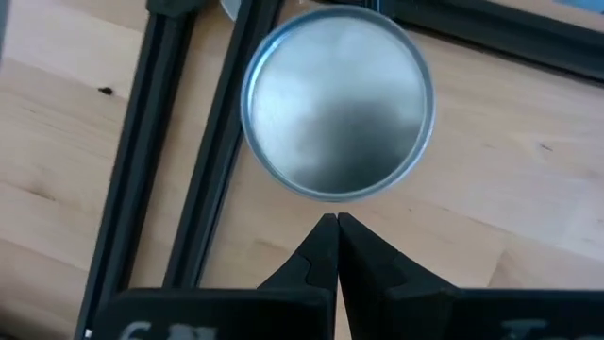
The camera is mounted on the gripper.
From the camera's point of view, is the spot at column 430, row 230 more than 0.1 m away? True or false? true
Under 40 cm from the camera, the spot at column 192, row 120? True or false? true
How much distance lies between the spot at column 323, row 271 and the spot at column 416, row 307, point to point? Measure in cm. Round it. 2 cm
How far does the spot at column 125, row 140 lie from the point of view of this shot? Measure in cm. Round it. 20 cm
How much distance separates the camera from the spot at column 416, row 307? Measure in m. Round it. 0.05 m
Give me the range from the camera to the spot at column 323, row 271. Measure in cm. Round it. 6 cm
